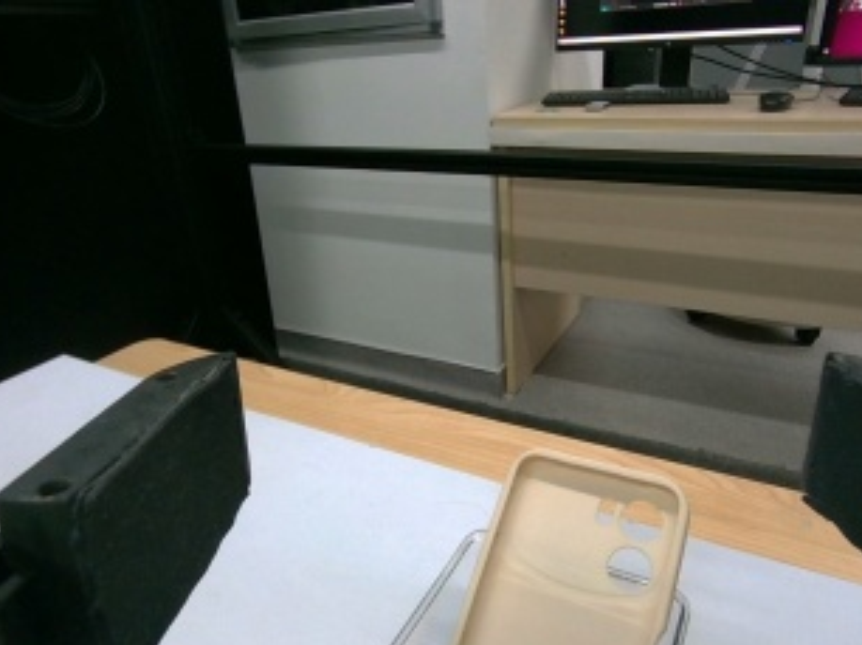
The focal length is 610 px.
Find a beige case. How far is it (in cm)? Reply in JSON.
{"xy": [576, 573], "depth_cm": 26.1}
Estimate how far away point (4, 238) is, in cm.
125.0
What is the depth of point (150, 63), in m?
1.342
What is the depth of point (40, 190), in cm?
129.7
